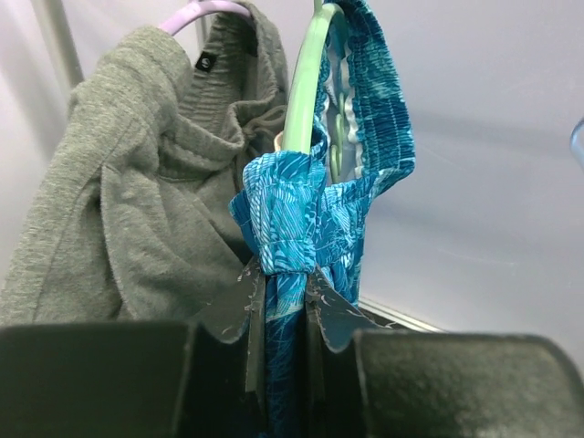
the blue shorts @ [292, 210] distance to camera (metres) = 0.12
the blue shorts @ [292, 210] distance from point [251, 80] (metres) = 0.25
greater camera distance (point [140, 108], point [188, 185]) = point [188, 185]
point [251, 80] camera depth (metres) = 0.33
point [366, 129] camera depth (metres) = 0.20
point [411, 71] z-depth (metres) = 0.44
